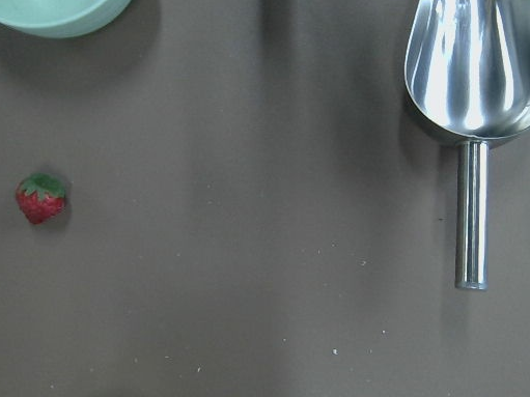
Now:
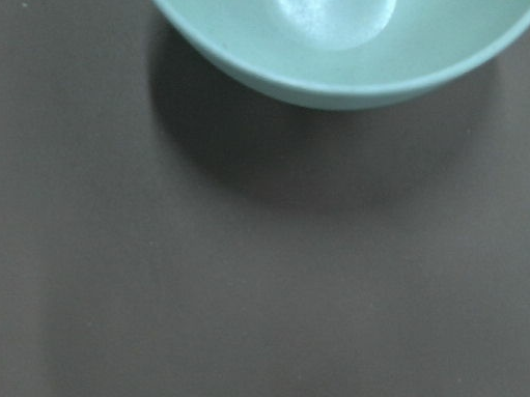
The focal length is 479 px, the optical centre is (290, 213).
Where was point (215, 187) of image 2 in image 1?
[14, 77]
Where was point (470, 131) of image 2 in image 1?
[141, 55]
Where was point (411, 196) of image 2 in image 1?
[107, 85]
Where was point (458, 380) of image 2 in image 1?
[116, 172]
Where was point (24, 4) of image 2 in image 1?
out of view
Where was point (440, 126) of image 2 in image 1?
[126, 52]
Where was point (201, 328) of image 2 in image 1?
[1, 141]
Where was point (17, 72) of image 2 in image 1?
out of view
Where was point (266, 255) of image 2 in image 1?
[34, 110]
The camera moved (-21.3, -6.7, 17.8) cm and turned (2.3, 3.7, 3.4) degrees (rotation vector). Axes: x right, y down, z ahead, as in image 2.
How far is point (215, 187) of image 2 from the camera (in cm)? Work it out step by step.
In image 1: (14, 77)
Lens distortion: small
Corrected for the turn = (14, 77) rotated by (-2.3, -3.7, -3.4) degrees = (-33, 110)
Disparity in x = -33 - 215 = -248 px
Pixels from centre = -33 - 290 = -323 px
Depth = (focal length * move right - pixels from centre * move ahead) / disparity = (479 * (-21.3) - (-323) * 17.8) / (-248) = (-10202.7 - (-5749.4)) / (-248) = -4453.3 / (-248) = 18.0 cm
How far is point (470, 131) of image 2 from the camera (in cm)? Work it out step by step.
In image 1: (141, 55)
Lens distortion: small
Corrected for the turn = (141, 55) rotated by (-2.3, -3.7, -3.4) degrees = (100, 83)
Disparity in x = 100 - 470 = -370 px
Pixels from centre = 100 - 290 = -190 px
Depth = (focal length * move right - pixels from centre * move ahead) / disparity = (479 * (-21.3) - (-190) * 17.8) / (-370) = (-10202.7 - (-3382)) / (-370) = -6820.7 / (-370) = 18.4 cm
